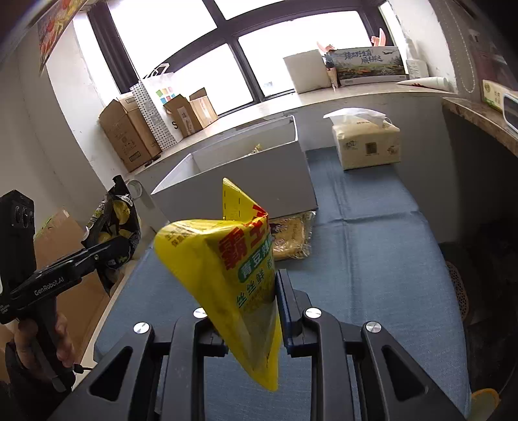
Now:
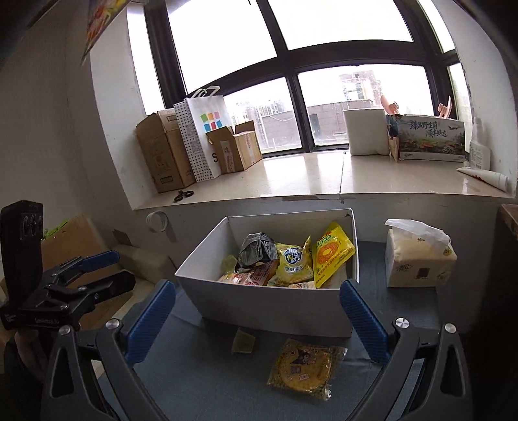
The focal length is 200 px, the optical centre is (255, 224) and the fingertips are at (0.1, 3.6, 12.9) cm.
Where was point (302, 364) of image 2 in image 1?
[275, 233]
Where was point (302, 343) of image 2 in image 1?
[272, 219]
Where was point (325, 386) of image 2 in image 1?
[303, 245]
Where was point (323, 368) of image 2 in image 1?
[297, 231]
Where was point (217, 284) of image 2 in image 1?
[184, 183]
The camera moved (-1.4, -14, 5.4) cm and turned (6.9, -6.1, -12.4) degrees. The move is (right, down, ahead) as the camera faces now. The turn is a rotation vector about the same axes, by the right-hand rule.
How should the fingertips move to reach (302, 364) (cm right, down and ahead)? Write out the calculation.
In image 1: (275, 233)
Lens distortion: too large to triangulate
Depth ≈ 22.3 cm
Right of the camera ≈ 6.6 cm
Down from the camera ≈ 19.6 cm
Offset = (right, down, depth) − fingertips = (6.6, 19.6, 22.3) − (0.1, 3.6, 12.9) = (6.5, 16.0, 9.4) cm
If I closed now, would that point be between the fingertips? no
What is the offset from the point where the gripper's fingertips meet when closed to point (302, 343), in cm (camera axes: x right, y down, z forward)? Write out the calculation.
In image 1: (272, 219)
Lens distortion: too large to triangulate
Depth ≈ 25.7 cm
Right of the camera ≈ 7.1 cm
Down from the camera ≈ 18.1 cm
Offset = (right, down, depth) − fingertips = (7.1, 18.1, 25.7) − (0.1, 3.6, 12.9) = (7.0, 14.5, 12.8) cm
If I closed now, would that point be between the fingertips? no
